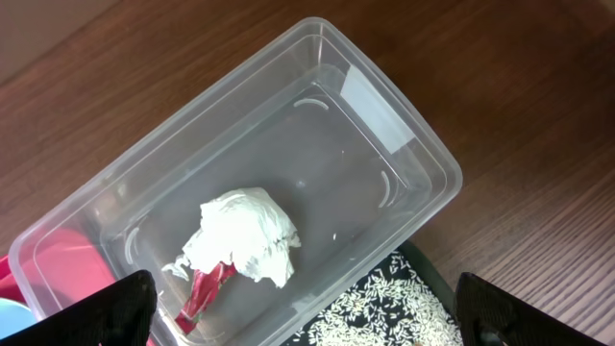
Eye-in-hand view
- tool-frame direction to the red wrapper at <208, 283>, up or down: down
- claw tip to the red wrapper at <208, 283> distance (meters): 0.237
